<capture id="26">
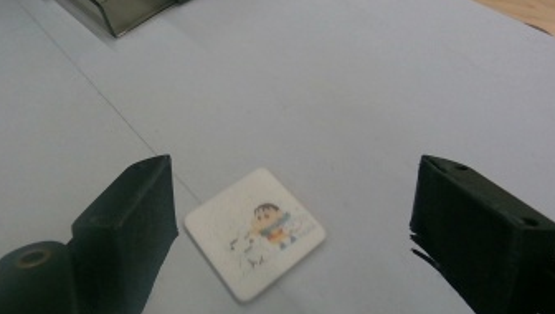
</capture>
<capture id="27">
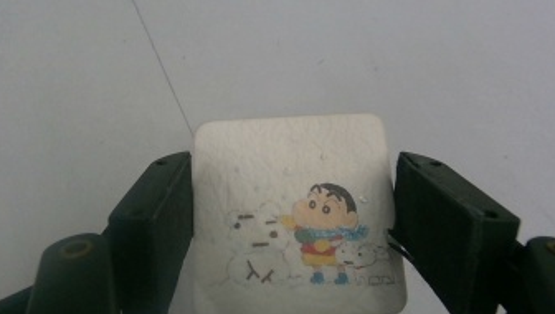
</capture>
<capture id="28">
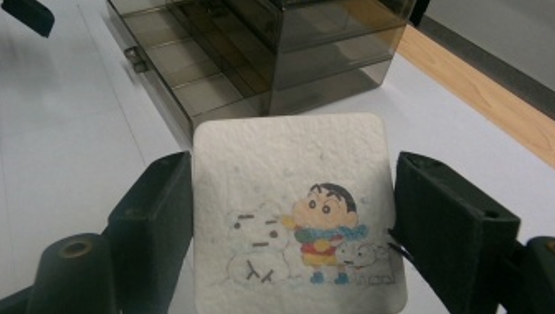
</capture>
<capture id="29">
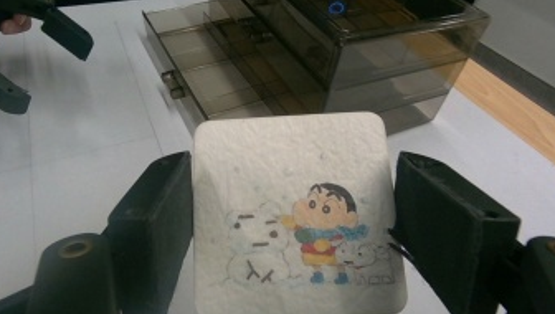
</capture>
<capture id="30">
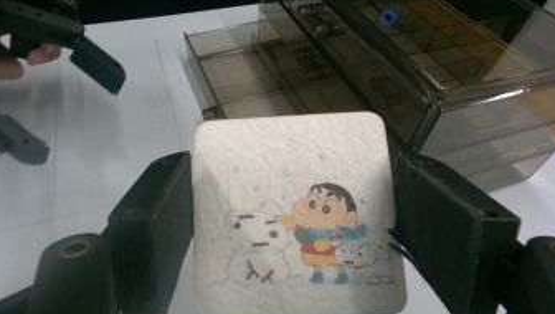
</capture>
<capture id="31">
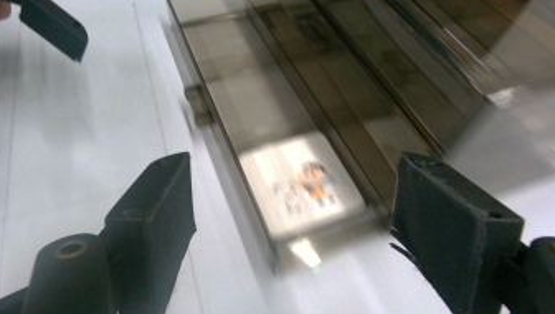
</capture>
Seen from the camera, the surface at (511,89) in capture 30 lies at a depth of 16.8 cm.
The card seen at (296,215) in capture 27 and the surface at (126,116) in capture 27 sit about 9.9 cm from each other.
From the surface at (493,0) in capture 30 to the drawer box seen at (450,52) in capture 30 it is 4.3 cm.
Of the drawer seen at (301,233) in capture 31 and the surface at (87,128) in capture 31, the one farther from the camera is the surface at (87,128) in capture 31.
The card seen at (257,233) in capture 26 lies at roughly 18.9 cm from the camera.
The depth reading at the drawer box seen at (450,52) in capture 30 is 24.9 cm.
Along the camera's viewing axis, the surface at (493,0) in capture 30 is 24.6 cm out.
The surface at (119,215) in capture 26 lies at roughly 6.8 cm from the camera.
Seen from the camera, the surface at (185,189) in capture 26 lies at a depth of 21.1 cm.
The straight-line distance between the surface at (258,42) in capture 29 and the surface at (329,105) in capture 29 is 10.0 cm.
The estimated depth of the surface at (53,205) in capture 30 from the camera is 23.1 cm.
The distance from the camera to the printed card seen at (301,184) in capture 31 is 21.3 cm.
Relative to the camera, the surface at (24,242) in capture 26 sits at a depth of 19.0 cm.
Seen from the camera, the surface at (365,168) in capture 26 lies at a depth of 22.1 cm.
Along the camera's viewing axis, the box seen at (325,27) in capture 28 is 25.8 cm out.
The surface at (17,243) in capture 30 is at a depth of 21.2 cm.
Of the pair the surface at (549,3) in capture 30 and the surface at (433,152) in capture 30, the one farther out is the surface at (549,3) in capture 30.
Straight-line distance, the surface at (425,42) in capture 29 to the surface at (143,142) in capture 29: 21.8 cm.
